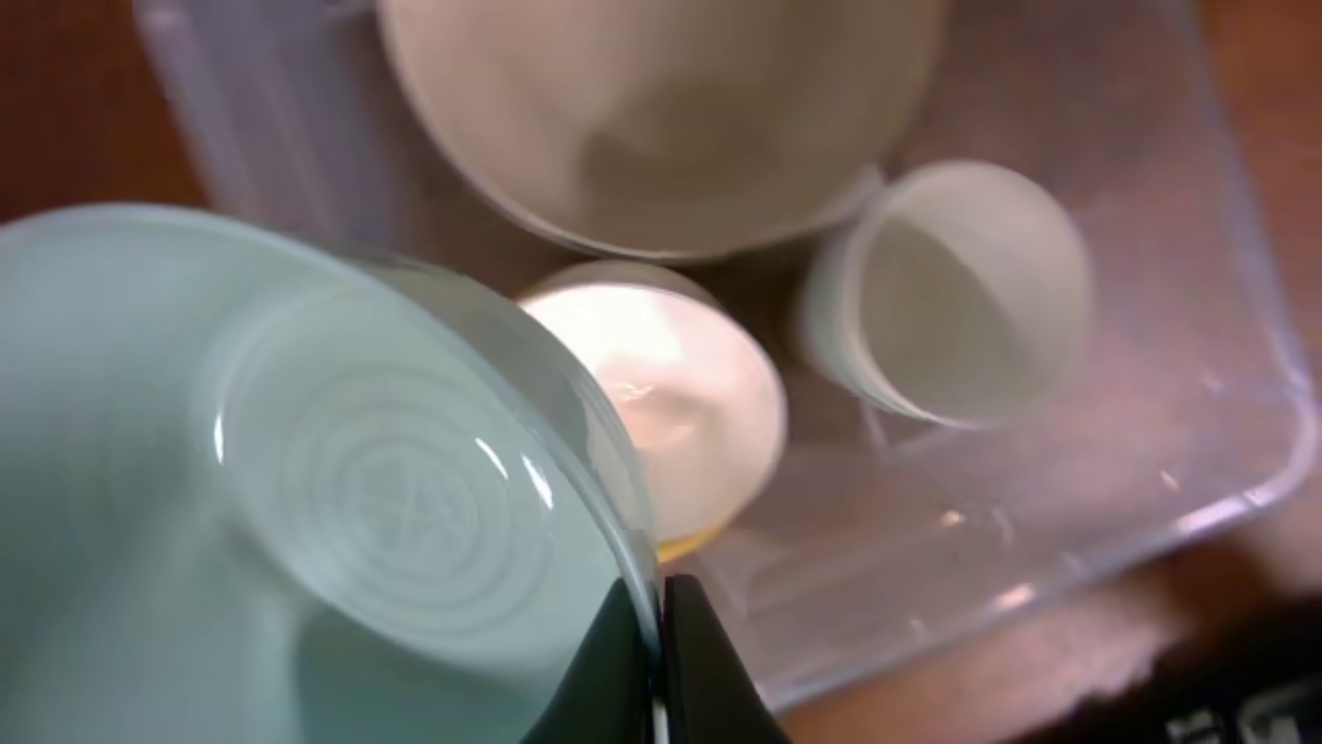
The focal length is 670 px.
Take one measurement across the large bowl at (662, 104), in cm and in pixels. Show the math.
True size ≈ 17.6 cm
Edges: (426, 130), (903, 130)
Apparent size = 903 - 426 = 477 px
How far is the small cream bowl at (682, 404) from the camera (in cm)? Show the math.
True size ≈ 10.8 cm
Edges: (605, 262), (743, 507)
Apparent size = sqrt((743 - 605)^2 + (507 - 262)^2) = 281 px
Distance = focal length * true size / apparent size = 670 * 10.8 / 281 = 25.8 cm
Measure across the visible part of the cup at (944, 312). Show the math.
True size ≈ 8.0 cm
Edges: (895, 411), (1015, 171)
Apparent size = sqrt((1015 - 895)^2 + (411 - 171)^2) = 268 px
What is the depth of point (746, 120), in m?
0.295
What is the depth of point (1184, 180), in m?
0.338
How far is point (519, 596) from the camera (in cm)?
12.5
